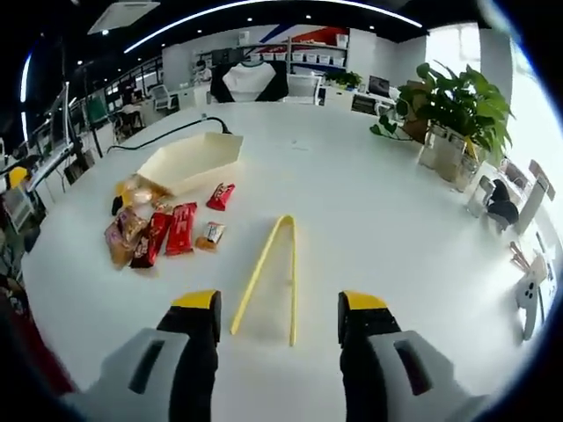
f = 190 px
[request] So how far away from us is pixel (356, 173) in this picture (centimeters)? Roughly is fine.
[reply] It's roughly 32 cm from the lens.
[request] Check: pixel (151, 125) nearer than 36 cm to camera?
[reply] No
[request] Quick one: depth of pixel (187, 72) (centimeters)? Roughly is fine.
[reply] The camera is 349 cm from pixel (187, 72).
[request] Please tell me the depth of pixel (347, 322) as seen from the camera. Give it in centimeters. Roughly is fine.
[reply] Somewhere near 8 cm.
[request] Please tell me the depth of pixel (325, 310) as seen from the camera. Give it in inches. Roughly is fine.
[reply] The depth is 6 in.
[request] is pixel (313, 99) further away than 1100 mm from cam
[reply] Yes
